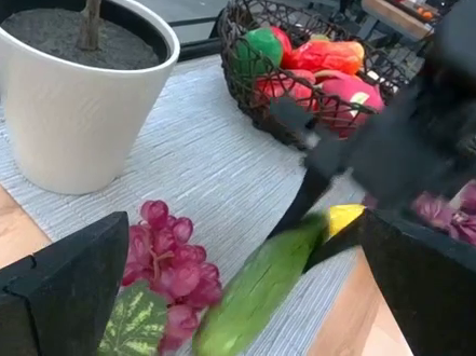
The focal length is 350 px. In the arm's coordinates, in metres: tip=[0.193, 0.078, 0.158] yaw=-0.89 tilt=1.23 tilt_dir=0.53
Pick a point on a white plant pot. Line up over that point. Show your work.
White plant pot: pixel (75, 76)
Where the gripper would land: below the picture
Offset right in the picture ~ -0.082 m
Offset up in the picture ~ 0.120 m
Picture right, in the arm's axes = (cos(yaw), sin(yaw)) = (cos(-0.89), sin(-0.89)) = (0.629, -0.777)
Picture up, in the arm's axes = (-sin(yaw), cos(yaw)) = (0.777, 0.629)
Move = offset right * picture right + offset up * picture up = -0.082 * (0.629, -0.777) + 0.120 * (0.777, 0.629) = (0.042, 0.139) m
Target = tip + move = (0.193, 0.078) + (0.042, 0.139) = (0.235, 0.217) m
Length of the move = sqrt(0.042**2 + 0.139**2) = 0.145 m
Lined up to begin with (within 0.02 m)? 0.145 >= 0.02, so no
